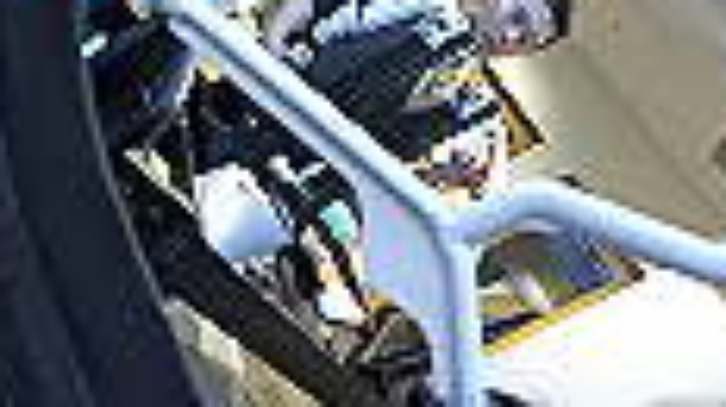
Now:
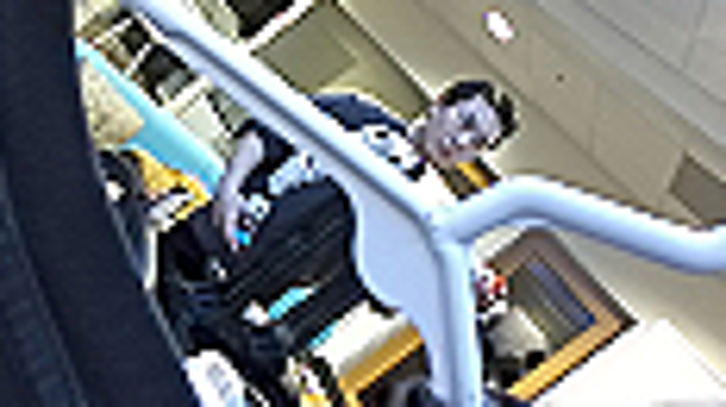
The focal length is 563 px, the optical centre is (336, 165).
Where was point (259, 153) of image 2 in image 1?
[309, 10]
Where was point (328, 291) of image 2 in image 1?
hidden
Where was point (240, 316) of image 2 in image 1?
[269, 171]
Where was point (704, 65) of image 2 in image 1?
out of view
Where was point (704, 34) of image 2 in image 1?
out of view
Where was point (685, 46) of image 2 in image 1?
out of view
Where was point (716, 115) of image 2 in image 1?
out of view
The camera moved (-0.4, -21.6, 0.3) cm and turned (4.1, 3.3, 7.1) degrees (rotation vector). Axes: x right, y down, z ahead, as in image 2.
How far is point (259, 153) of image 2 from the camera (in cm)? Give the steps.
In image 1: (309, 10)
Lens distortion: small
Corrected for the turn = (309, 10) rotated by (-4.1, -3.3, -7.1) degrees = (261, 58)
Shift in y = 58 - 153 = -95 px
Pixels from centre = 58 - 165 = -107 px
Depth = (focal length * move down - pixels from centre * move ahead) / shift = (563 * (-21.6) - (-107) * 0.3) / (-95) = (-12160.8 - (-32.1)) / (-95) = -12128.7 / (-95) = 127.7 cm
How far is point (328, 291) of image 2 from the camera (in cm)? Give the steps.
In image 1: hidden, so can't triangulate
Estimated depth: about 140.2 cm
